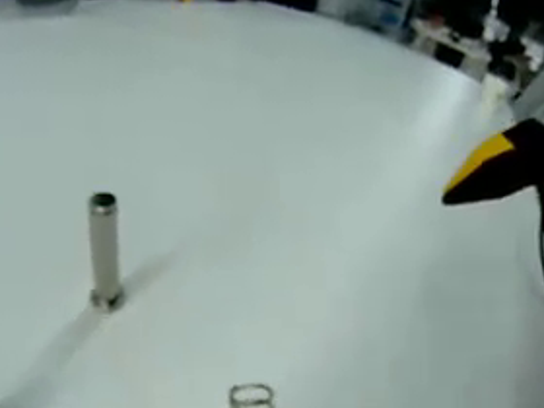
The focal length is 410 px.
### For this image, determine the depth of the spot at pixel (109,245). [cm] Just the number.
15.8

### Checking: how far is the spot at pixel (504,26) from my camera right now in cm? Just the number.
504.3

### Now find how far the spot at pixel (525,379) is from the spot at pixel (290,379). [cm] Just the number.
15.5

### Let me know the depth of the spot at pixel (484,63). [cm] Just the number.
491.0

### Which of the spot at pixel (96,140) and the spot at pixel (525,379) is the camera farther from?
spot at pixel (96,140)

